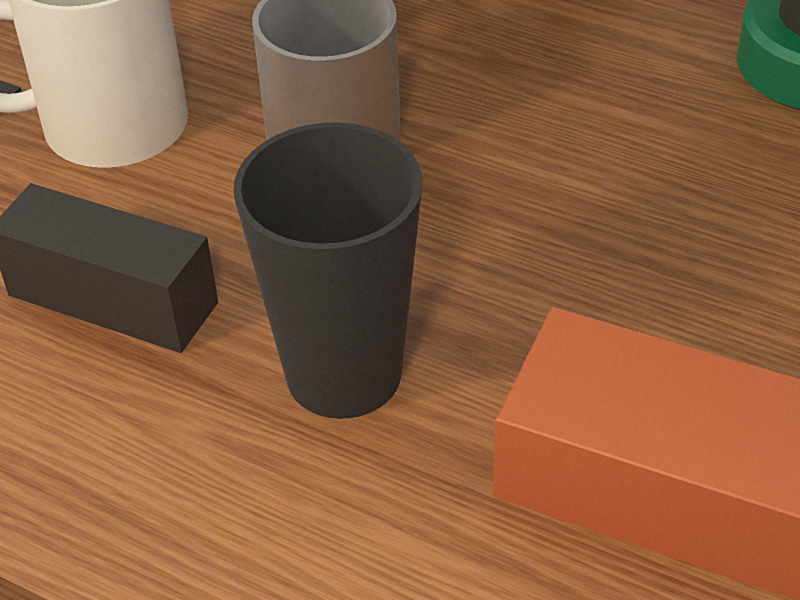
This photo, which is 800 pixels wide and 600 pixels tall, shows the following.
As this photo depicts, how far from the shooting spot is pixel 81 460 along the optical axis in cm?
60.7

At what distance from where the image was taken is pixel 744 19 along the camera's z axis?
2.494 feet

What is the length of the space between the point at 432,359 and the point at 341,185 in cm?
9.6

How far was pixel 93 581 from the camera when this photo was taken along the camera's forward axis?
0.565 meters

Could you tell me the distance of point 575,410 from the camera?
0.552 m

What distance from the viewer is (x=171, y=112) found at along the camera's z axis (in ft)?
2.422

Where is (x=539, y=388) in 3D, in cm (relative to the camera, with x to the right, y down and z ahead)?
(5.5, 3.5, 56.0)

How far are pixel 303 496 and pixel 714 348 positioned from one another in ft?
0.650

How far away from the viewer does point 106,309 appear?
64.8 centimetres

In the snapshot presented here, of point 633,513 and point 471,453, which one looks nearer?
point 633,513

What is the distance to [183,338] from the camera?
64.5 cm

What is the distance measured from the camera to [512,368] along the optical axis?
0.636m

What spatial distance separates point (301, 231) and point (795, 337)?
0.229 metres

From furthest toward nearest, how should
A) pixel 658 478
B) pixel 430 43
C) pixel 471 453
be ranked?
pixel 430 43 > pixel 471 453 > pixel 658 478

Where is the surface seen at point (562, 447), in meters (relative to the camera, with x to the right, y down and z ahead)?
(0.062, 0.057, 0.545)

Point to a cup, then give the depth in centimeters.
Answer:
(334, 285), 54.6 centimeters

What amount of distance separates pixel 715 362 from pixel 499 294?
13.1 cm

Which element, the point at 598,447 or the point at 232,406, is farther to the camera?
the point at 232,406
